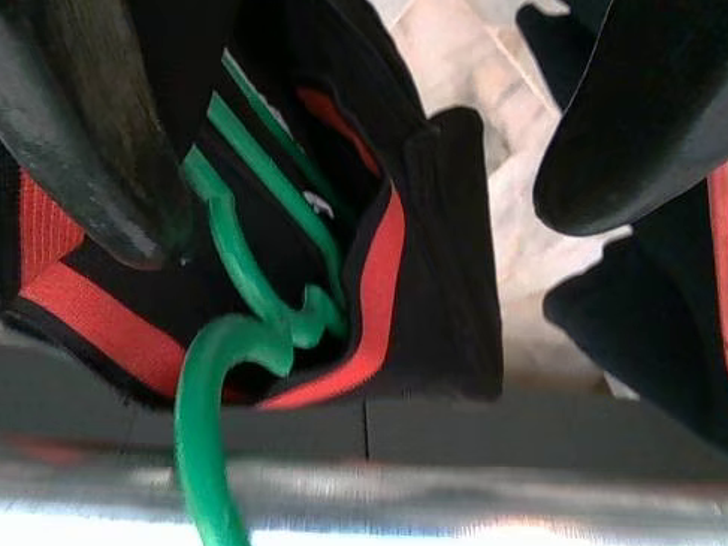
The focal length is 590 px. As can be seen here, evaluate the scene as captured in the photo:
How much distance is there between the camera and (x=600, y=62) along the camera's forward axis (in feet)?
0.276

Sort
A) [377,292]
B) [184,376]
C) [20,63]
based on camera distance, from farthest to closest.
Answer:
[377,292] → [184,376] → [20,63]

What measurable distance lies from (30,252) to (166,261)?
34 millimetres

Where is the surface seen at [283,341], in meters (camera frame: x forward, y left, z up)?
(0.129, 0.018, -0.015)

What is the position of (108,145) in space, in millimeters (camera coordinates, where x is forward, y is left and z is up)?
(68, 30, 15)

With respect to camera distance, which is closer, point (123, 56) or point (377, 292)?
point (123, 56)

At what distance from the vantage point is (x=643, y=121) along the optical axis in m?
0.076

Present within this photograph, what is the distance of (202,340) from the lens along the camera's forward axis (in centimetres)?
9.8

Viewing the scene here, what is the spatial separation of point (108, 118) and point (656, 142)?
6.6 centimetres

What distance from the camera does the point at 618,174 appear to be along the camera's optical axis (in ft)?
0.274

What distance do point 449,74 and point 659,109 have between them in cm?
91.3

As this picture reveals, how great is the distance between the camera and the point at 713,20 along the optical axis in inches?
2.51

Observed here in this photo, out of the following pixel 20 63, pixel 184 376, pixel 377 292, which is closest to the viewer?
pixel 20 63

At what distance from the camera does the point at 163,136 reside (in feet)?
0.282

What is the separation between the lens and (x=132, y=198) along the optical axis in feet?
0.252

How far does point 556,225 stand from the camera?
10.2 cm

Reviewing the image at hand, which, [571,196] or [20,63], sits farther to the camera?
[571,196]

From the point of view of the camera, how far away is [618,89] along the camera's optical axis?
8.0cm

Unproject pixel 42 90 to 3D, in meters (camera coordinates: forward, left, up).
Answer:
(0.057, 0.032, 0.018)

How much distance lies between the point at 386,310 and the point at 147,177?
9.7 centimetres

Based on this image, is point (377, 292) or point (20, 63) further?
point (377, 292)

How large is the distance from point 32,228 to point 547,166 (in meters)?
0.094
